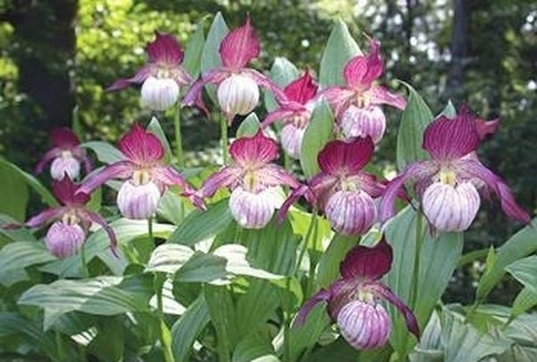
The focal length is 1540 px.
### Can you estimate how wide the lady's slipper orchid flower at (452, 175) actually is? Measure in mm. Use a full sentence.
The lady's slipper orchid flower at (452, 175) is approximately 105 millimetres in width.

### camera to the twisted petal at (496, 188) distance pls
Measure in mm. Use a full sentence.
The camera sees the twisted petal at (496, 188) at a depth of 1224 millimetres.

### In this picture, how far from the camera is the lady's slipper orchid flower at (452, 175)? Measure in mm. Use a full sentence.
The z-distance from the camera to the lady's slipper orchid flower at (452, 175) is 1227 millimetres.

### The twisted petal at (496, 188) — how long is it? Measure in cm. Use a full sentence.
Based on the photo, the length of the twisted petal at (496, 188) is estimated at 7.1 centimetres.

